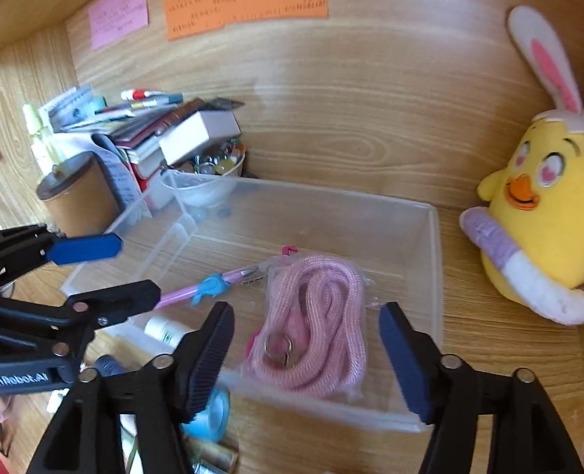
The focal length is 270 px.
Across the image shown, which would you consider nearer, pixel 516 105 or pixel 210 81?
pixel 516 105

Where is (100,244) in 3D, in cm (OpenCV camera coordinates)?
(-12.8, 0.5, 15.0)

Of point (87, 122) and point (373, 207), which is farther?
point (87, 122)

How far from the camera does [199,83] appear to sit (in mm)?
301

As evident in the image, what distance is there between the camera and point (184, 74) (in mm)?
296

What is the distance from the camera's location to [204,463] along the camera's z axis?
0.412 feet

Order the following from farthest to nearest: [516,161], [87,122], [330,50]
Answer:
1. [87,122]
2. [330,50]
3. [516,161]

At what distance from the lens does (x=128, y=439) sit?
130 millimetres

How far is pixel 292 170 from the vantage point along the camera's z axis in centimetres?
34.6

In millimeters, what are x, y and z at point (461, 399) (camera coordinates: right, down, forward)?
(45, 44, 54)

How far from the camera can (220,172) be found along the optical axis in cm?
29.2

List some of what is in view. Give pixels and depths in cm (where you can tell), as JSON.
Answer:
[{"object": "yellow chick plush", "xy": [563, 212]}, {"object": "bagged pink rope", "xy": [315, 322]}, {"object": "small white bottle", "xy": [164, 329], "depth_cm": 18.2}, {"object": "clear plastic bin", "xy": [437, 256]}, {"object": "blue dolphin", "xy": [208, 287], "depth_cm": 23.1}]

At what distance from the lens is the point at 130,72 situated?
0.310 meters

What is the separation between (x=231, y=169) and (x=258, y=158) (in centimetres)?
6.7

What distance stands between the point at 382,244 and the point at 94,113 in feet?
1.473

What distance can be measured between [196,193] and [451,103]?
0.283 m

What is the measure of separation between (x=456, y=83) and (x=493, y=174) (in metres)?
0.111

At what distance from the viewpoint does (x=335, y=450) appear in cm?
13.9
